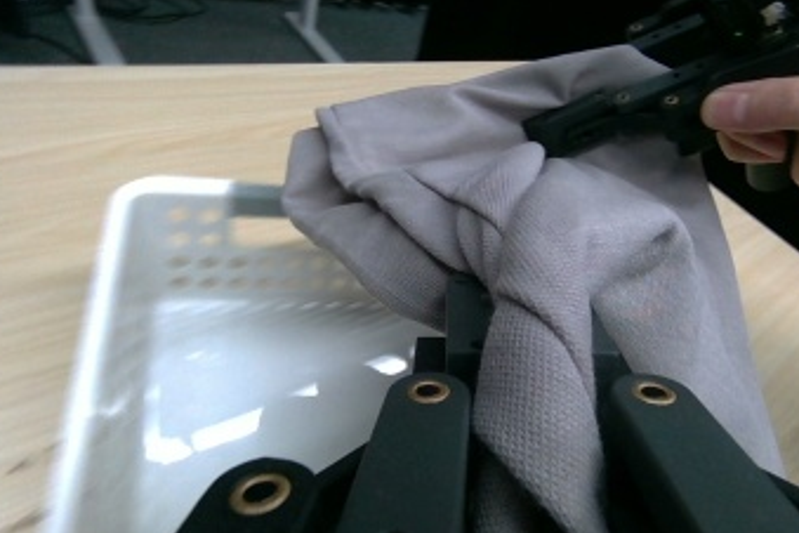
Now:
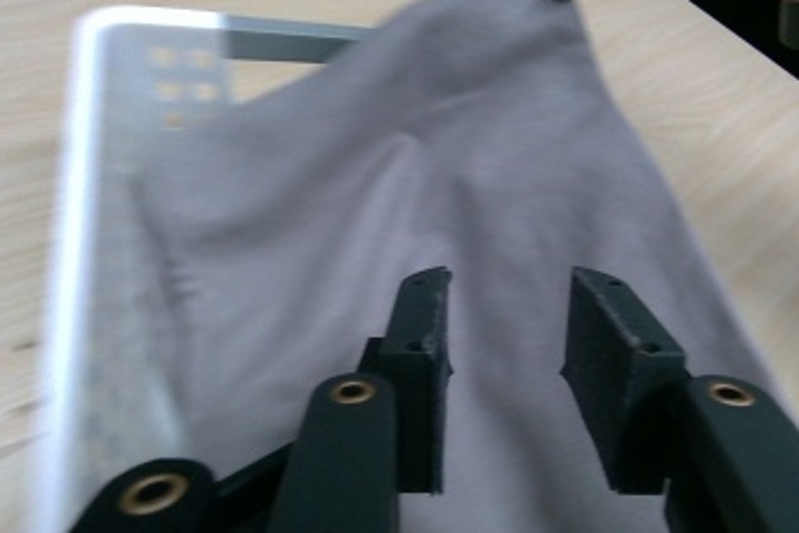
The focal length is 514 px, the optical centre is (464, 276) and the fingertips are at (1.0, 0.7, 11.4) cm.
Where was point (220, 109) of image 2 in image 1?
[223, 254]
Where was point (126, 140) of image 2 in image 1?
[139, 276]
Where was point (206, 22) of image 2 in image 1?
[218, 189]
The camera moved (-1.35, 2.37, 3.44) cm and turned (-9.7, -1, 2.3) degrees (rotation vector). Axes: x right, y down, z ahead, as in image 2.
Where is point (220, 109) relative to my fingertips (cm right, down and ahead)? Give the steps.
In image 1: (223, 254)
Lens distortion: small
Corrected for the turn = (223, 254) rotated by (9.7, 1, -2.3) degrees = (227, 176)
Parallax in y = 176 - 109 = 67 px
Pixels from centre = 176 - 276 = -100 px
Depth = (focal length · move down - pixels from centre · move ahead) / parallax = (514 · 2.37 - (-100) · 3.44) / 67 = (1218.18 - (-344)) / 67 = 1562.18 / 67 = 23.3 cm
Right of the camera = (x - centre x) · depth / focal length = (220 - 464) · 23.3 / 514 = -11.1 cm
Down from the camera = (y - centre y) · depth / focal length = (109 - 276) · 23.3 / 514 = -7.6 cm
From the fingertips = (right, down, depth) - fingertips = (-11.1, -7.6, 23.3) - (1.0, 0.7, 11.4) = (-12.1, -8.3, 11.9) cm
Between the fingers? no
